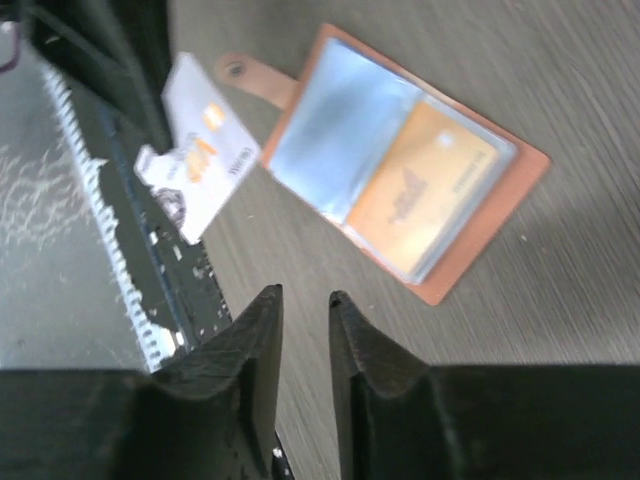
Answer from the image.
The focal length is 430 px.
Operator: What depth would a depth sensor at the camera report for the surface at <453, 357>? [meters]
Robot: About 0.259 m.
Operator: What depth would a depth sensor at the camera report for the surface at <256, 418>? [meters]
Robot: About 0.078 m.
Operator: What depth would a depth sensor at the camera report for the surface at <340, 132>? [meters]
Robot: About 0.271 m.
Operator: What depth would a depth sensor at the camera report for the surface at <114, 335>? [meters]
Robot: About 0.438 m.
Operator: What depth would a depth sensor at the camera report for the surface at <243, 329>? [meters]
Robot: About 0.103 m.
